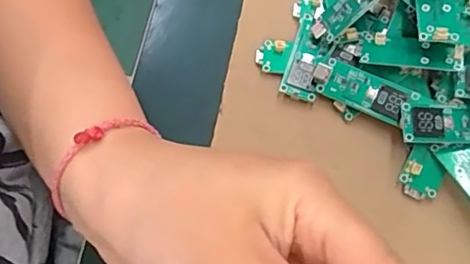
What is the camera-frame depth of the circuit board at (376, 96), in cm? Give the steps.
Opposite edges: (319, 62), (426, 98)
Actual size parallel to the image plane ≈ 5.6 cm
Apparent size = √((426 − 319)² + (98 − 62)²) = 113 px
Focal length ≈ 530 px
Distance from the camera = focal length × actual size ÷ apparent size = 530 × 5.6 ÷ 113 = 26.3 cm
